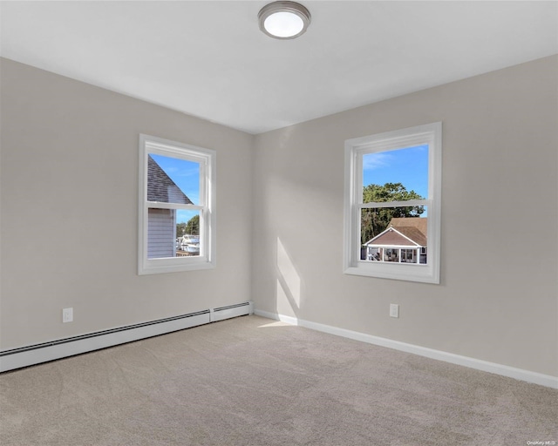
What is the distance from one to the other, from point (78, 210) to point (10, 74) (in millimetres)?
1193

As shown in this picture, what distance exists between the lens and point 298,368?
2805mm

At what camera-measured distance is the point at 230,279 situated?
174 inches

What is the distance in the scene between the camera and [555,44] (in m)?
2.38

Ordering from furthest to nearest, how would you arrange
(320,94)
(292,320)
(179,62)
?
(292,320)
(320,94)
(179,62)

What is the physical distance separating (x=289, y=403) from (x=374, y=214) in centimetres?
211

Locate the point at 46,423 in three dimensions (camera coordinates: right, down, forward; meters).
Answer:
(-1.38, 1.19, 1.97)

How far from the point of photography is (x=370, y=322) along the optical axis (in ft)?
11.3

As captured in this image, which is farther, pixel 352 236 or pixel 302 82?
pixel 352 236

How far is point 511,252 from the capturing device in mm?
2650

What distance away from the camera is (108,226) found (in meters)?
3.26

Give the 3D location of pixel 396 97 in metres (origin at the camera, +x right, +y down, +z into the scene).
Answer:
(1.18, -1.26, 3.32)

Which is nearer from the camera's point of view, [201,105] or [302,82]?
[302,82]

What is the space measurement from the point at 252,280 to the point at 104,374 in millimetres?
2317

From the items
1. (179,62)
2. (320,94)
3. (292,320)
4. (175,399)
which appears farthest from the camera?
(292,320)

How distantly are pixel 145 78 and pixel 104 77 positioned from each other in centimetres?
37

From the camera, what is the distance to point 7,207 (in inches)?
104

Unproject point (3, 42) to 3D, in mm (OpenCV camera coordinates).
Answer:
(-2033, -1337, 2447)

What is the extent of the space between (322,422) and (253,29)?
2.59 m

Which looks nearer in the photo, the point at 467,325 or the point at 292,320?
the point at 467,325

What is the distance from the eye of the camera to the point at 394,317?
10.8 feet

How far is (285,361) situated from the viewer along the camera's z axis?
9.73 ft

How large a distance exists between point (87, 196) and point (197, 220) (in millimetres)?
1328
